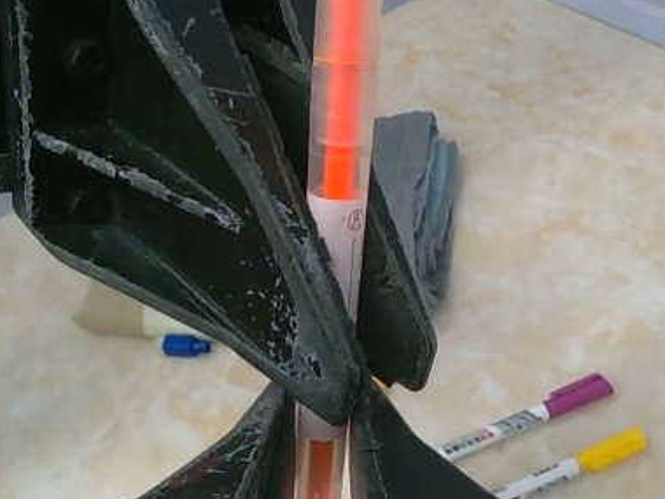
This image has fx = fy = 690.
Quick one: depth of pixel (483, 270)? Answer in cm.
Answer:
48.2 cm.
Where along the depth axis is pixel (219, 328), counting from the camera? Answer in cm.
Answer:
12.5 cm.
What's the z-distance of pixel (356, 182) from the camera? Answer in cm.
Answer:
11.0 cm.
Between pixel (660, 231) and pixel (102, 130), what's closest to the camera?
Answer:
Pixel (102, 130).
